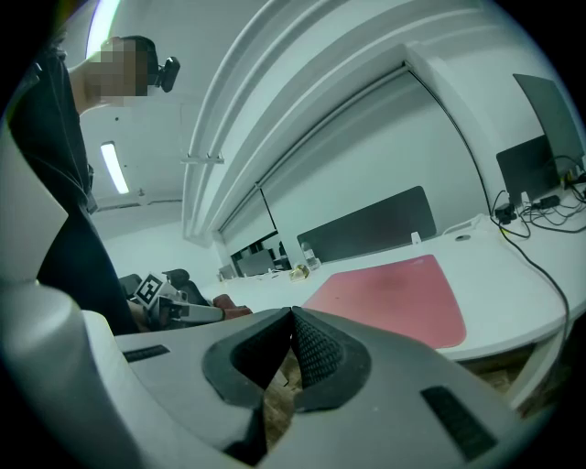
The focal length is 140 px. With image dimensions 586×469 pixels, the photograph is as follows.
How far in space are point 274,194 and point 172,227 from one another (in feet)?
10.018

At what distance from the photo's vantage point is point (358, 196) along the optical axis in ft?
2.991

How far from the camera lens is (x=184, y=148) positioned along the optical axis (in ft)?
5.178

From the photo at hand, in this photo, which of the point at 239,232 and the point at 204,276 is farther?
the point at 204,276

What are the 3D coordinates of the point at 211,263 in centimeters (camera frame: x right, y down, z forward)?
(-196.3, 65.3, 302.2)

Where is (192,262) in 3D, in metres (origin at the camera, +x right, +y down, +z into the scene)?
(-2.346, 0.616, 2.817)

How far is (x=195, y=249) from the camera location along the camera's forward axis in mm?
2933

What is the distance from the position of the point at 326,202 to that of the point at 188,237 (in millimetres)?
3375

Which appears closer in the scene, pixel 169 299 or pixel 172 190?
pixel 169 299

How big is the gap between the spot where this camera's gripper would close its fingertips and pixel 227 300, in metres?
0.188

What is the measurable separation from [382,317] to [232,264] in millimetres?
2126

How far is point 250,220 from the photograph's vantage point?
187.6cm

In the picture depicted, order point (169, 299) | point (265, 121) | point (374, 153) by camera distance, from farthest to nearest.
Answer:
point (265, 121), point (374, 153), point (169, 299)

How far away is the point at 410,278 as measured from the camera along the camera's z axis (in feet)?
1.087

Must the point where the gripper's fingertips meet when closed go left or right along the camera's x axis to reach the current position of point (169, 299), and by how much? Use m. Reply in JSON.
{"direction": "left", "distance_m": 0.231}

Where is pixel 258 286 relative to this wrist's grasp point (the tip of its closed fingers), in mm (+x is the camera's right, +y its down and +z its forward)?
(-257, 334, 914)

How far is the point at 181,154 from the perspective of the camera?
1.669m

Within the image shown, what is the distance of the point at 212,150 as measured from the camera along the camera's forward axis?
108.1 cm

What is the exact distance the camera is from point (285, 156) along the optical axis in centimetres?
122.0

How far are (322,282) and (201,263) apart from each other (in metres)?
3.269

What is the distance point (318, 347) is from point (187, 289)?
1.503 metres

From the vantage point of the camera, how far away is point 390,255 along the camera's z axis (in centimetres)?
57.1

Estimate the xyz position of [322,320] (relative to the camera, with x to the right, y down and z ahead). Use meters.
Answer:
(0.021, 0.060, 0.089)

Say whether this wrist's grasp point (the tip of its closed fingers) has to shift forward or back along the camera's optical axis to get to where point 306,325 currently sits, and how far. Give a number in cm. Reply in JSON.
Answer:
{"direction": "back", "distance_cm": 1.8}

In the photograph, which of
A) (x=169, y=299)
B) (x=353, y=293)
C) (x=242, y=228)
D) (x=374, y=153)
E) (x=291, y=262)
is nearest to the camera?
(x=169, y=299)

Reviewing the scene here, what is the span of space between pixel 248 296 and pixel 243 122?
4.972 ft

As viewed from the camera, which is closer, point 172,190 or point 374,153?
point 374,153
